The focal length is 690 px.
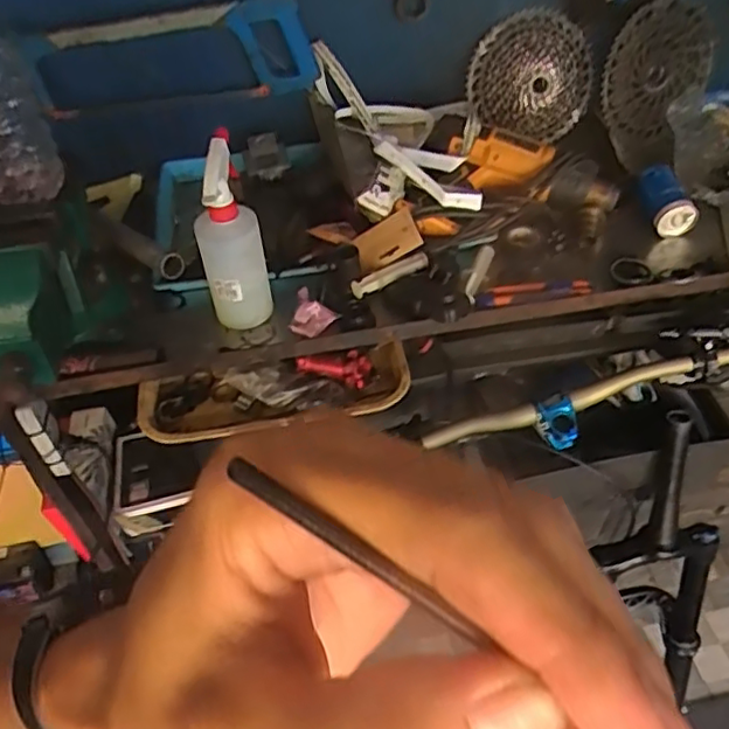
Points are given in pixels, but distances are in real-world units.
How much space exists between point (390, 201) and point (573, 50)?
1.278 feet

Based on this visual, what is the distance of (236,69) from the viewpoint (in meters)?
0.929

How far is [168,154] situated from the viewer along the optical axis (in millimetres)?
1043

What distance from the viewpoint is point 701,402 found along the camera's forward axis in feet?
3.373

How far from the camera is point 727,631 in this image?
1451 millimetres

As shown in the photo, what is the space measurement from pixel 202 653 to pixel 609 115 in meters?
1.058

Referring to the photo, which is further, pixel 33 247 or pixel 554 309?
pixel 554 309

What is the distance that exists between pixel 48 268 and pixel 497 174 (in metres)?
0.568

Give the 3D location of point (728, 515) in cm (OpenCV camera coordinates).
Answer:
(75.7, 31.5, 142.5)

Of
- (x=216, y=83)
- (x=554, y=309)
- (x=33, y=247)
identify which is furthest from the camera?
(x=216, y=83)

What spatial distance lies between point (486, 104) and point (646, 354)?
442 millimetres

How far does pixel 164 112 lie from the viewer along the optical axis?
0.993m

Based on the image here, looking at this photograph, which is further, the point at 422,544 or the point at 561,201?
the point at 561,201

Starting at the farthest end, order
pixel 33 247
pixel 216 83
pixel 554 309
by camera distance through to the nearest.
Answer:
pixel 216 83
pixel 554 309
pixel 33 247

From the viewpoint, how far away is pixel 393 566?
5.08 inches

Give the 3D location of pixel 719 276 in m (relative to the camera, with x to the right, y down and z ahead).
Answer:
(0.441, -0.110, 0.853)

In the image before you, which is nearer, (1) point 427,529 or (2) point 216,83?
(1) point 427,529

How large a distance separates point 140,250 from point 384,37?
0.456m

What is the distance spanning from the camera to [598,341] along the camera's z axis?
3.146 feet

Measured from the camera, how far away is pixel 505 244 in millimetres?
907

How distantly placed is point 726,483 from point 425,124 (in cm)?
89.6

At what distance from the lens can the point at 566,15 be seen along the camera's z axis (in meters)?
0.970

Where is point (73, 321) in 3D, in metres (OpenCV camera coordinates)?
(-0.360, -0.053, 0.847)
